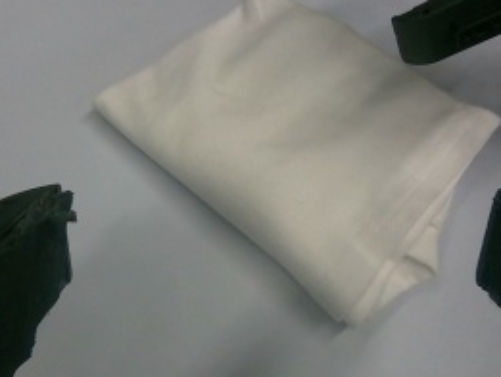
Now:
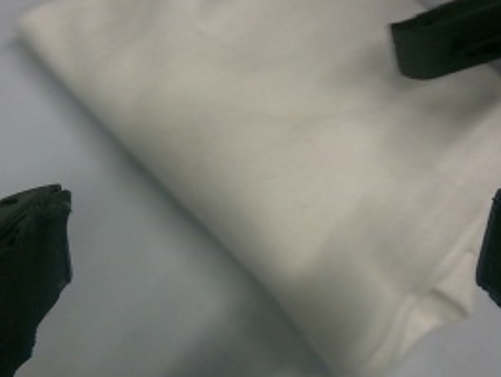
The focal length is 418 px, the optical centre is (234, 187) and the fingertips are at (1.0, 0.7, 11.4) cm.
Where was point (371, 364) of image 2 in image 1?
[358, 306]
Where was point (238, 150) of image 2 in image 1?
[252, 169]
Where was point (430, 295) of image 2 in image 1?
[405, 260]
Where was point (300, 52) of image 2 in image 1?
[292, 97]
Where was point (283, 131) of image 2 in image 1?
[283, 153]
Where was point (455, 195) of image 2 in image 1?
[418, 186]
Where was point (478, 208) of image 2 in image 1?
[436, 195]
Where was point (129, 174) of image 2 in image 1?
[181, 197]
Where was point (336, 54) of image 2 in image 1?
[319, 95]
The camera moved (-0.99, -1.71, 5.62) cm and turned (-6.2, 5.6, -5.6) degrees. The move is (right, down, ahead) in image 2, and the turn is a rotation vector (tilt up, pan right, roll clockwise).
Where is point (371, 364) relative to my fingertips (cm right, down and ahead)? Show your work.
Match in image 1: (358, 306)
Lens distortion: small
Corrected for the turn = (358, 306) rotated by (6.2, -5.6, 5.6) degrees = (303, 265)
Shift in y = 265 − 364 = -99 px
Pixels from centre = 265 − 187 = 78 px
Depth = (focal length × move down − pixels from centre × move ahead) / shift = (418 × (-1.71) − 78 × 5.62) / (-99) = (-714.78 − 438.36) / (-99) = -1153.14 / (-99) = 11.6 cm
Right of the camera = (x − centre x) × depth / focal length = (371 − 234) × 11.6 / 418 = 3.8 cm
Down from the camera = (y − centre y) × depth / focal length = (364 − 187) × 11.6 / 418 = 4.9 cm
Offset = (right, down, depth) − fingertips = (3.8, 4.9, 11.6) − (1.0, 0.7, 11.4) = (2.8, 4.2, 0.2) cm
Between the fingers? no
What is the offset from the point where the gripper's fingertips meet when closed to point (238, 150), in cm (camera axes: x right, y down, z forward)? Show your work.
Match in image 1: (252, 169)
Lens distortion: small
Corrected for the turn = (252, 169) rotated by (6.2, -5.6, 5.6) degrees = (215, 123)
Shift in y = 123 − 150 = -27 px
Pixels from centre = 123 − 187 = -64 px
Depth = (focal length × move down − pixels from centre × move ahead) / shift = (418 × (-1.71) − (-64) × 5.62) / (-27) = (-714.78 − (-359.68)) / (-27) = -355.1 / (-27) = 13.2 cm
Right of the camera = (x − centre x) × depth / focal length = (238 − 234) × 13.2 / 418 = 0.1 cm
Down from the camera = (y − centre y) × depth / focal length = (150 − 187) × 13.2 / 418 = -1.2 cm
Offset = (right, down, depth) − fingertips = (0.1, -1.2, 13.2) − (1.0, 0.7, 11.4) = (-0.9, -1.9, 1.8) cm
Between the fingers? no
